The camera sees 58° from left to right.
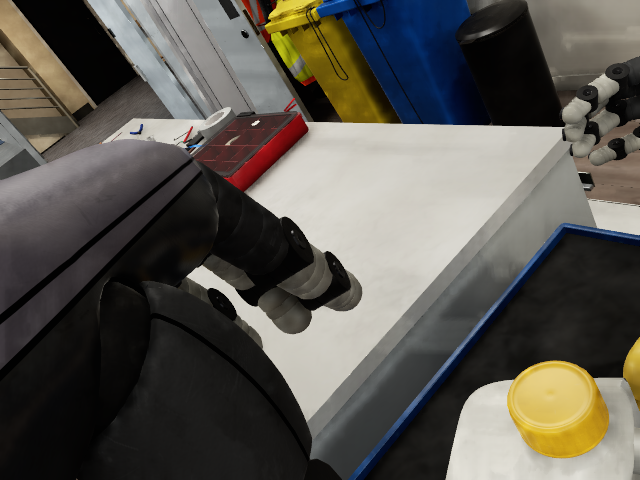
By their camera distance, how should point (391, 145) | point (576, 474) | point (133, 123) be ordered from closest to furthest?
point (576, 474) < point (391, 145) < point (133, 123)

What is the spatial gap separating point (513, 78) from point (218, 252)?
2.446 metres

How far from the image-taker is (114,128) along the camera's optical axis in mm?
8053

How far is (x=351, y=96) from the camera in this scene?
313.3 cm

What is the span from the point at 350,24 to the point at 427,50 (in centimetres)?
39.0

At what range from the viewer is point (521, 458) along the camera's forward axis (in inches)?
12.84

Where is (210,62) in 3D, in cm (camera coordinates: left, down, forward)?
(39.4, -63.9, 209.3)

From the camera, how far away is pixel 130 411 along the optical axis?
0.235ft

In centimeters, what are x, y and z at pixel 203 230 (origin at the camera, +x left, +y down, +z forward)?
(2.2, -0.2, 10.9)

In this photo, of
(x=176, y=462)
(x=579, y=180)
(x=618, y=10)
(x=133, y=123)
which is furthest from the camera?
(x=133, y=123)

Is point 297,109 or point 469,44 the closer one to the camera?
point 469,44

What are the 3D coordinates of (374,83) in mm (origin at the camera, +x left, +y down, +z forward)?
(-287, -824, 3063)

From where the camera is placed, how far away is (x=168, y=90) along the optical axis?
5.030 metres

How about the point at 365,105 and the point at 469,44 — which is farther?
the point at 365,105

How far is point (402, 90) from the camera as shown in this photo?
108.79 inches

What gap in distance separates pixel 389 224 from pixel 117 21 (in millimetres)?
4504

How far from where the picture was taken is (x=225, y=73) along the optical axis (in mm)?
2131

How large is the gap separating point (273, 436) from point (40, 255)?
3.9cm

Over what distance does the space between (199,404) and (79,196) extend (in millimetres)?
34

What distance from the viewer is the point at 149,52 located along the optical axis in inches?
185.11

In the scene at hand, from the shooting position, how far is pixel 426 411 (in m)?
0.682

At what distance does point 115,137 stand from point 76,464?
2.841 metres
